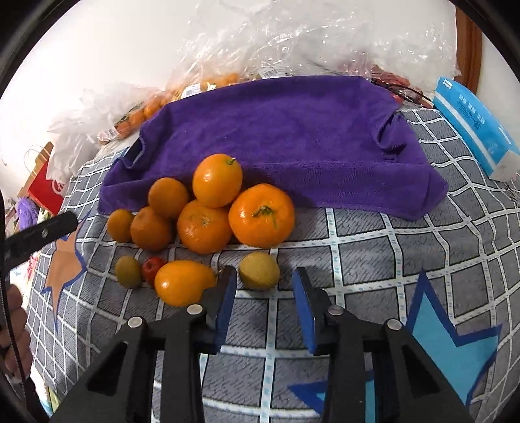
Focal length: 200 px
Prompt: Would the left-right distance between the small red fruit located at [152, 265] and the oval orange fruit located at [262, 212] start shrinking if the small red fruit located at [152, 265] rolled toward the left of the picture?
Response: No.

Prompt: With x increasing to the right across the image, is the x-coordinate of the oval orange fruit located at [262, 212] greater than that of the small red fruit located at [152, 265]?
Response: Yes.

